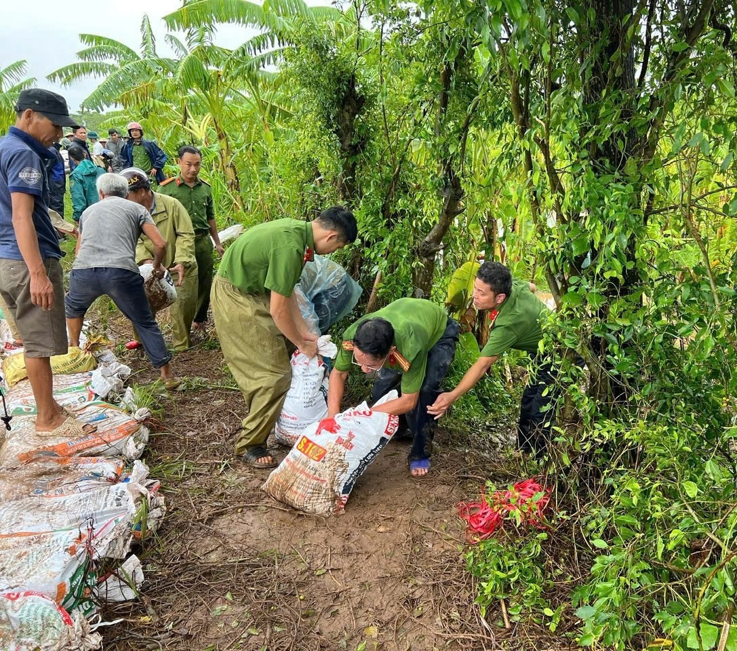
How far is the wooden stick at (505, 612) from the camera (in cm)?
218.2
